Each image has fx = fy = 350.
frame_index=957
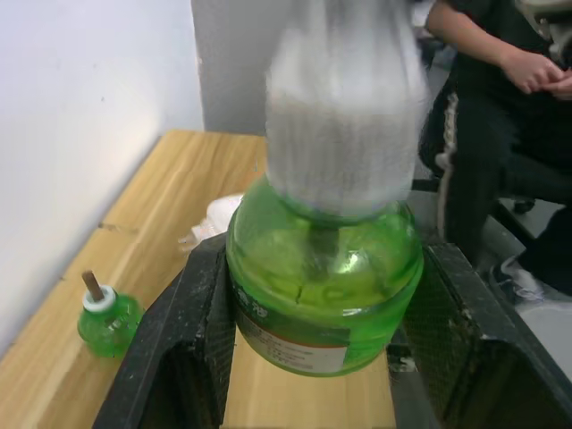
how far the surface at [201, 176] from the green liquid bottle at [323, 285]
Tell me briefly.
Straight line: 428 mm.

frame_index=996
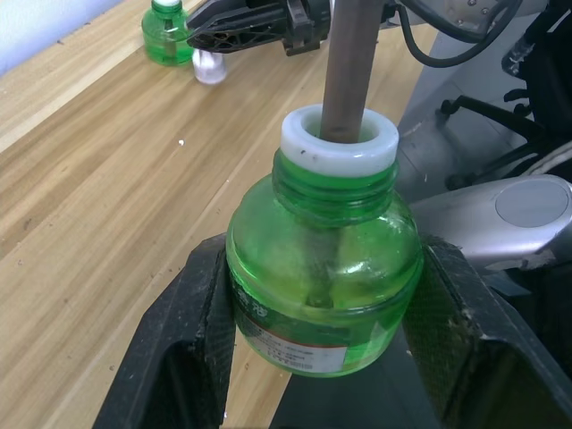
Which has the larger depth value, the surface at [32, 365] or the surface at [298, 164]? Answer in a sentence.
The surface at [32, 365] is the farther one.

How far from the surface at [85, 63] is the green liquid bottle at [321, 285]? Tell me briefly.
Around 339 mm, point to point.

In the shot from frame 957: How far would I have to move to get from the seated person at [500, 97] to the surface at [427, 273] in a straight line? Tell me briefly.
Somewhere around 999 mm.

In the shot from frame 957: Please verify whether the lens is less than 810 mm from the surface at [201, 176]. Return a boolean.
true

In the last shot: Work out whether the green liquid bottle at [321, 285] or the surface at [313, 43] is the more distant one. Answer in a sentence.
The surface at [313, 43] lies farther out.

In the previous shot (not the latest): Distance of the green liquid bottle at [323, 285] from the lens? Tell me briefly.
Roughly 63 mm.

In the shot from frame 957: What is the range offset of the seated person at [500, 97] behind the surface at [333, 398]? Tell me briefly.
630 mm farther.

